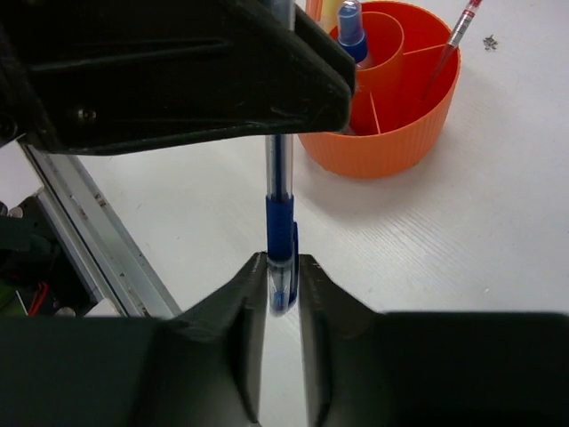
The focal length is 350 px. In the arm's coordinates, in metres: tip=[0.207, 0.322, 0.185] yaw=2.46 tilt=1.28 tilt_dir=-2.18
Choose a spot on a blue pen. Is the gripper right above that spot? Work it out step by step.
Blue pen: pixel (281, 226)
Where the gripper would land: (281, 261)
Error right in the image ~ 0.005 m
Error up in the image ~ 0.008 m
Image right, in the arm's axes = (cos(yaw), sin(yaw)) = (cos(2.46), sin(2.46)) = (-0.777, 0.630)
Image up, in the arm's axes = (-sin(yaw), cos(yaw)) = (-0.630, -0.777)
Move = error right * image right + error up * image up = 0.005 * (-0.777, 0.630) + 0.008 * (-0.630, -0.777) = (-0.009, -0.003) m
New position = tip + move = (0.207, 0.322) + (-0.009, -0.003) = (0.198, 0.319) m
Length of the move = sqrt((-0.009)**2 + (-0.003)**2) = 0.009 m
Lined up (within 0.02 m)? 0.009 < 0.02, so yes
